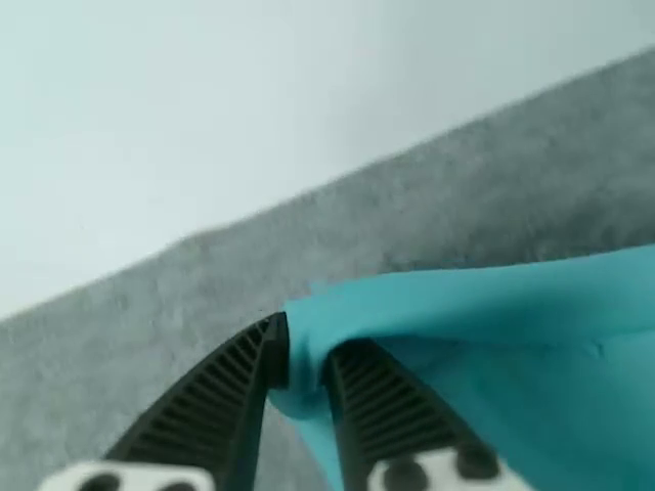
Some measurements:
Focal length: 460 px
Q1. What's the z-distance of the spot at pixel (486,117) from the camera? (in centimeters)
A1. 28.8 cm

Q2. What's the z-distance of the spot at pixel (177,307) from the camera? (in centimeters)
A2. 29.9 cm

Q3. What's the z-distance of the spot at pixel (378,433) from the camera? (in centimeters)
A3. 8.6 cm

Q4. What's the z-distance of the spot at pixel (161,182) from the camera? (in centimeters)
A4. 28.7 cm

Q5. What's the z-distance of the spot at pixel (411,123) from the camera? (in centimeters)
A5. 28.7 cm

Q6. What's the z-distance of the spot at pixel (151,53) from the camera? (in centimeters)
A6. 22.2 cm

